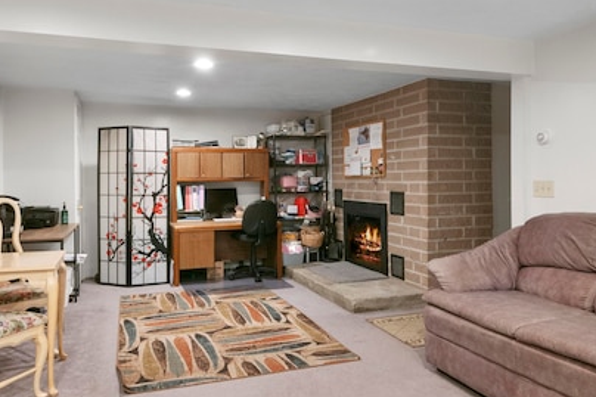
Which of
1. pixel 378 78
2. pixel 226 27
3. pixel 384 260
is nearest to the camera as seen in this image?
pixel 226 27

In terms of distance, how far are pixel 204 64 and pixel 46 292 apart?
2044 millimetres

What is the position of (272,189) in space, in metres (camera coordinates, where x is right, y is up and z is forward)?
(-0.37, 0.14, 6.33)

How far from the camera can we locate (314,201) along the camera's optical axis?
6685 millimetres

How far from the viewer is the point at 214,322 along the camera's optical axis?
13.2ft

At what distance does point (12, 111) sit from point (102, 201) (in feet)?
4.55

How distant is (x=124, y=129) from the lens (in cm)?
519

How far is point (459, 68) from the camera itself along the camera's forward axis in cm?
327

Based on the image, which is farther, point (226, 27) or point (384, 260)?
point (384, 260)

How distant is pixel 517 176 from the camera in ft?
12.1

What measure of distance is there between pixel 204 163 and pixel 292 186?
52.4 inches

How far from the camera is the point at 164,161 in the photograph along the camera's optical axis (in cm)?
542

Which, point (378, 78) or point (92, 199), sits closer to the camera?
point (378, 78)

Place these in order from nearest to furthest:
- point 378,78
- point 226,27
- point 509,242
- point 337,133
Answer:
1. point 226,27
2. point 509,242
3. point 378,78
4. point 337,133

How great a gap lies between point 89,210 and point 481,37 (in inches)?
189

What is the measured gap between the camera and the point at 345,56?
293cm

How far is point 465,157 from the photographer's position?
4772mm

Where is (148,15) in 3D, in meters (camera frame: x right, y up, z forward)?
(-0.86, 1.04, 2.45)

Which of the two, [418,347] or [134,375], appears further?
[418,347]

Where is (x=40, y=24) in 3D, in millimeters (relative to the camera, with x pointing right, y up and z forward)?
(-1363, 920, 2241)

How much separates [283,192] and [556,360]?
14.5 ft

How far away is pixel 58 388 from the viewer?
276 centimetres

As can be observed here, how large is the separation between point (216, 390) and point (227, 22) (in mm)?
2214
